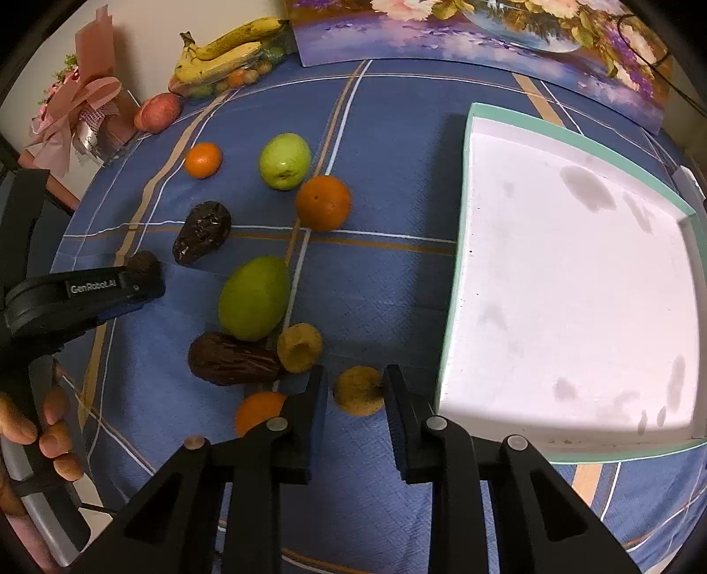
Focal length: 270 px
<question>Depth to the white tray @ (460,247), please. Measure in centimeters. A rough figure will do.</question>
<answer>13cm.</answer>
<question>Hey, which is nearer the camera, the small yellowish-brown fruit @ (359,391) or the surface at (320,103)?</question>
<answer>The small yellowish-brown fruit @ (359,391), I think.</answer>
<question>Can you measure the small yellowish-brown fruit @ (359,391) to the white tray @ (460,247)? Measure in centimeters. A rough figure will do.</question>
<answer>Roughly 9cm.</answer>
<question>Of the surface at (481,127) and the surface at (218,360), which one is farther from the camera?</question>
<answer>The surface at (481,127) is more distant.</answer>
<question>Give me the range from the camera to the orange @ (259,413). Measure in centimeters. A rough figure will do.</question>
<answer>Roughly 12cm.</answer>
